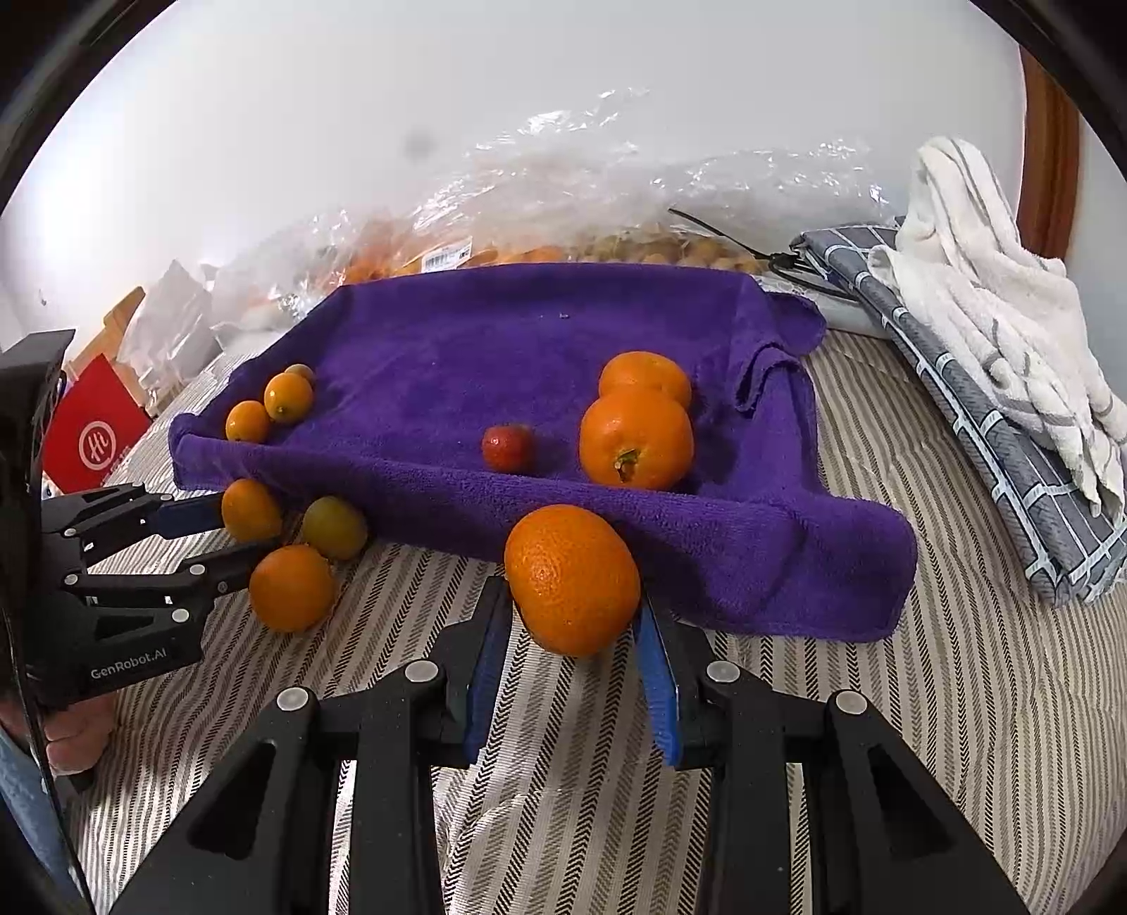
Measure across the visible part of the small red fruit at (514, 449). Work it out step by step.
True size ≈ 2.1 cm
Endpoints: (482, 451), (533, 448)
Size in the image = sqrt((533 - 482)^2 + (451 - 448)^2) = 51 px
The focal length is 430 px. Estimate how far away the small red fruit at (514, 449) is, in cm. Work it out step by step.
Depth = focal length * true size / size in the image = 430 * 2.1 / 51 = 17.7 cm
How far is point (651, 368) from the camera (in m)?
0.17
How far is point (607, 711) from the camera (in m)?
0.12
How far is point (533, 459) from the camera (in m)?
0.19
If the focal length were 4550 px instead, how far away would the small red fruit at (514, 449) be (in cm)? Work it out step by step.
Depth = focal length * true size / size in the image = 4550 * 2.1 / 51 = 187.4 cm
